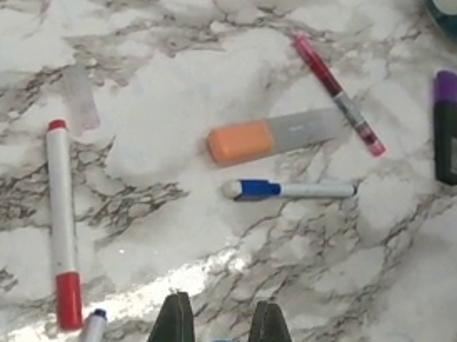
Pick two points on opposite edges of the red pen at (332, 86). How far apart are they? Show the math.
True size ~ 11.4 cm
Endpoints: (296, 36), (381, 153)
Apparent size = sqrt((381 - 296)**2 + (153 - 36)**2) = 145 px
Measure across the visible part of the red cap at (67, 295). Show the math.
True size ~ 3.1 cm
Endpoints: (66, 272), (70, 329)
Apparent size = sqrt((70 - 66)**2 + (329 - 272)**2) = 57 px
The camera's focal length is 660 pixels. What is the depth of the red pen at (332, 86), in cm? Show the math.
Depth = focal length * true size / apparent size = 660 * 11.4 / 145 = 51.9 cm
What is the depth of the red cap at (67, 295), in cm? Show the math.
Depth = focal length * true size / apparent size = 660 * 3.1 / 57 = 35.9 cm
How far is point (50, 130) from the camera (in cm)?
37.9
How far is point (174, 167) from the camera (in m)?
0.425
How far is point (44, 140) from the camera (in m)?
0.384
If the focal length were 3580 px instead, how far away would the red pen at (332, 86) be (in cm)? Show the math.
Depth = focal length * true size / apparent size = 3580 * 11.4 / 145 = 281.5 cm
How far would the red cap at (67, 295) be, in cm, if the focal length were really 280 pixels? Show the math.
Depth = focal length * true size / apparent size = 280 * 3.1 / 57 = 15.2 cm
